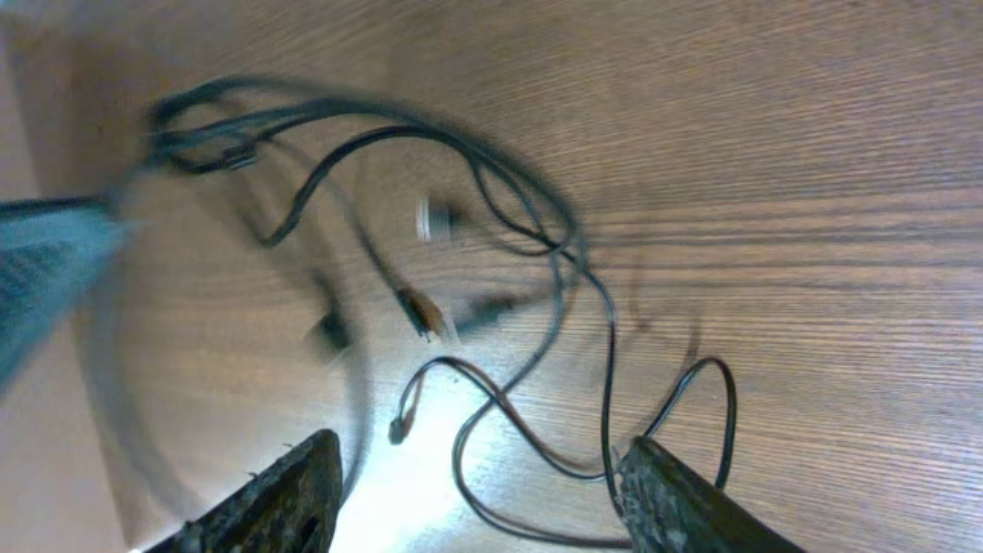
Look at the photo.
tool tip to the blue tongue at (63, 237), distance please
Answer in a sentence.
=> Distance from the claw tips to the blue tongue at (63, 237) is estimated at 0.150 m.
